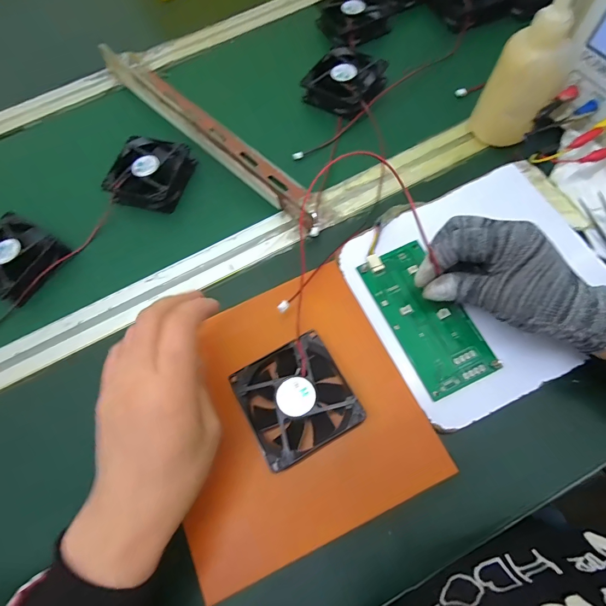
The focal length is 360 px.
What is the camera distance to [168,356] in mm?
199

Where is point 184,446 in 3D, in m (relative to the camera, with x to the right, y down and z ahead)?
(-0.067, 0.081, 0.202)

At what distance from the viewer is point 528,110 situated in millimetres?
357

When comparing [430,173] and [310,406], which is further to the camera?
[430,173]

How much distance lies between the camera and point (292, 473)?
27.6cm

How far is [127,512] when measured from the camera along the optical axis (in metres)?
0.20

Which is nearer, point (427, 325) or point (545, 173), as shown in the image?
point (427, 325)

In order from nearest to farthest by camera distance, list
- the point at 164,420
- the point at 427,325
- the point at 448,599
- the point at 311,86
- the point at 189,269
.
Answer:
the point at 164,420 → the point at 448,599 → the point at 427,325 → the point at 189,269 → the point at 311,86

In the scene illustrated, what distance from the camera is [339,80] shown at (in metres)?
0.43

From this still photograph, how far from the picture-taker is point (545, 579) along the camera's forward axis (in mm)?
212

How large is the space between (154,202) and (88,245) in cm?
9.9

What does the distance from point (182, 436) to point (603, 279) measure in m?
0.37

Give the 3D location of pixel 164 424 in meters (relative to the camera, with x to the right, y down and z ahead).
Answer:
(-0.074, 0.065, 0.192)

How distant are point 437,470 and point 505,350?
113 millimetres

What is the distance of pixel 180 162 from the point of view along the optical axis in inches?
16.12

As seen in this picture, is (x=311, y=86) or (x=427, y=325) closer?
(x=427, y=325)

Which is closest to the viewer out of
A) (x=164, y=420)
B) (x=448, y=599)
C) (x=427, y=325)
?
(x=164, y=420)

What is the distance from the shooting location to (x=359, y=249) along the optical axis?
0.34 m

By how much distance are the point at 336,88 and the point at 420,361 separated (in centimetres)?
33.7

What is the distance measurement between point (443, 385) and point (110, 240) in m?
0.39

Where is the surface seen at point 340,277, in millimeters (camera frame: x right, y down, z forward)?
(35, -24, 338)

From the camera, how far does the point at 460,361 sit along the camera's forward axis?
300 millimetres

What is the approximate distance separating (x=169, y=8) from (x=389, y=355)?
74.8 centimetres
